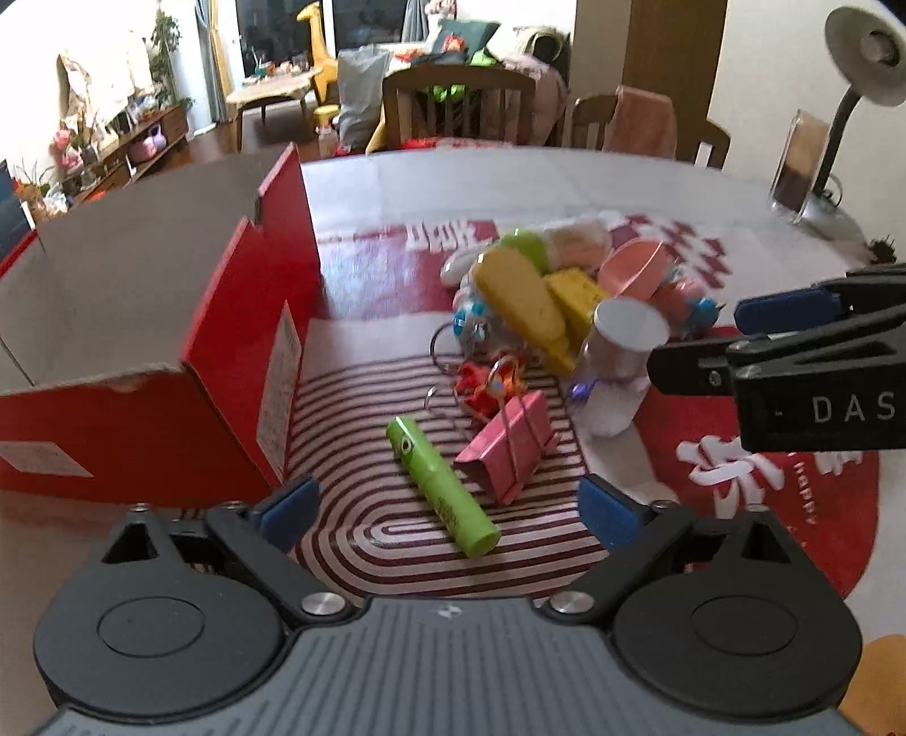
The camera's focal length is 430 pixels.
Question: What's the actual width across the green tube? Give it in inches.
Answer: 0.7 inches

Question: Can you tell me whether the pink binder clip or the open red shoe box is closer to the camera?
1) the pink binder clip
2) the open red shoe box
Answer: 2)

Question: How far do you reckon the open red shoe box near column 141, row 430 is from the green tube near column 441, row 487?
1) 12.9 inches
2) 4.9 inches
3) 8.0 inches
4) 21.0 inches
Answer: 2)

